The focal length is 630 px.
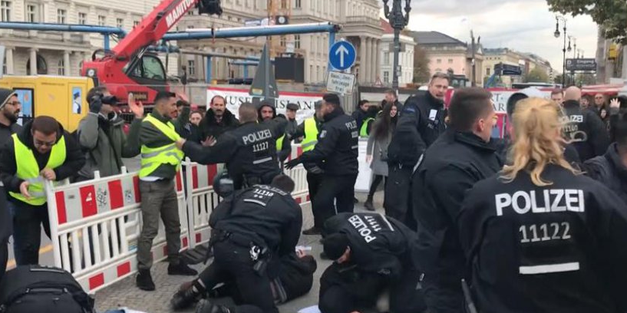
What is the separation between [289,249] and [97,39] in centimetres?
7028

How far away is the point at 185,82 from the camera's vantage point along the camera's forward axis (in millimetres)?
23578

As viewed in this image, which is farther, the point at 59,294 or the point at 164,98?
the point at 164,98

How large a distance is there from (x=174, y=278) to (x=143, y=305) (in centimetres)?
85

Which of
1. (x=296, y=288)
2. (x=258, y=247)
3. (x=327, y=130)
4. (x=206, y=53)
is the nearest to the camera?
(x=258, y=247)

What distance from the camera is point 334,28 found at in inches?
746

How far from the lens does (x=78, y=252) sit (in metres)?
5.66

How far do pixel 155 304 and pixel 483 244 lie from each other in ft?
12.7

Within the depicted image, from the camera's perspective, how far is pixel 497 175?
251 cm

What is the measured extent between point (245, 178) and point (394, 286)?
1.92 metres

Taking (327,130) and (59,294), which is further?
(327,130)

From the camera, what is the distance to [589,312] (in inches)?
96.4

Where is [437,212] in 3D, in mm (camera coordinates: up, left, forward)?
(-269, -592, 3026)

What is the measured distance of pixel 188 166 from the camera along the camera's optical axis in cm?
725

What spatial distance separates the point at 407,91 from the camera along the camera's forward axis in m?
44.2

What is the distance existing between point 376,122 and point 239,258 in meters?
5.73

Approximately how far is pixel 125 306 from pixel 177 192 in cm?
179

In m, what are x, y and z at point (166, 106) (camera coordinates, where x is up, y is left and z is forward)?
(0.50, 1.46, 6.30)

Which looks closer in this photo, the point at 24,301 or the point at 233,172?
the point at 24,301

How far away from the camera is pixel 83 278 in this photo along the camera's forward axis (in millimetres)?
5713

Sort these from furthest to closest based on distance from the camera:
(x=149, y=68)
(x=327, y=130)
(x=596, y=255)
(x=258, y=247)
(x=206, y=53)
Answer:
1. (x=206, y=53)
2. (x=149, y=68)
3. (x=327, y=130)
4. (x=258, y=247)
5. (x=596, y=255)

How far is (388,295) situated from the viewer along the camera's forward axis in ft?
17.8

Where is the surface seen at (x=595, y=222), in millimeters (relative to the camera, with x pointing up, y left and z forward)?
(-247, -1050, 2364)
